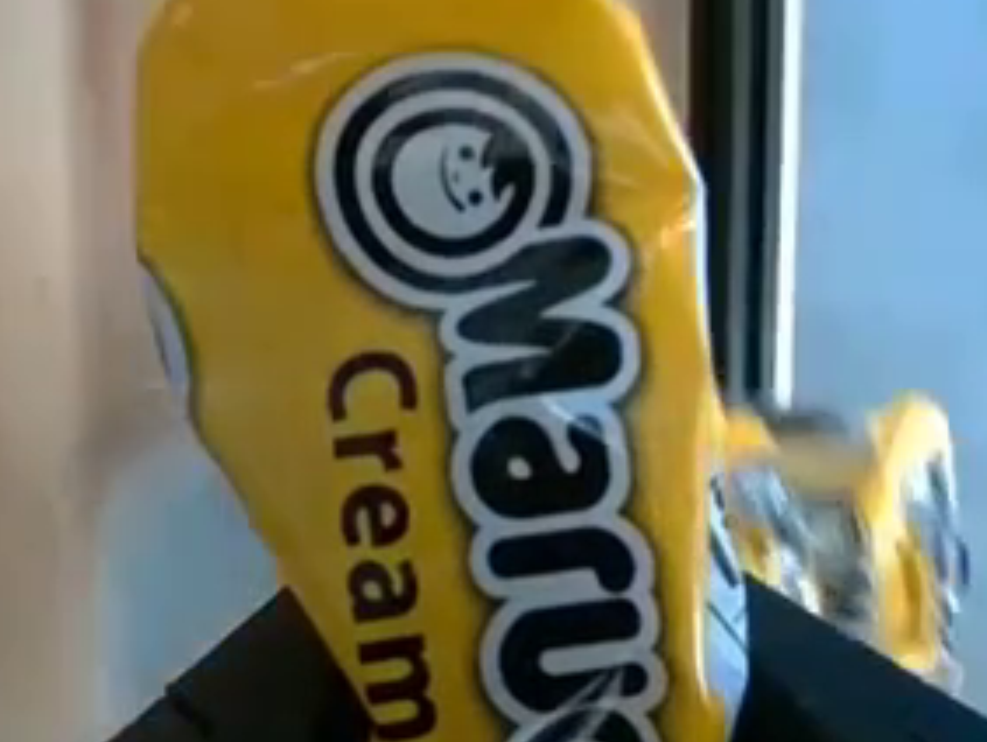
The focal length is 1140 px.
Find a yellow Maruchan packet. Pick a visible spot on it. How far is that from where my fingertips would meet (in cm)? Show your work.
Where the fingertips would meet: at (521, 598), depth ≈ 10.9 cm
Yellow Maruchan packet: at (425, 232), depth ≈ 6.6 cm
Forward = object depth - fingertip depth = 6.6 - 10.9 = -4.3 cm
Right of the fingertips ≈ -1.0 cm
Down from the fingertips ≈ -2.8 cm
Total distance = sqrt(forward^2 + right^2 + down^2) = sqrt((-4.3)^2 + (-1.0)^2 + (-2.8)^2) = 5.2 cm
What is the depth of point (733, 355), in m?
0.346
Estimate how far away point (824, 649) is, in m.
0.083
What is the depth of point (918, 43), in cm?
152.5
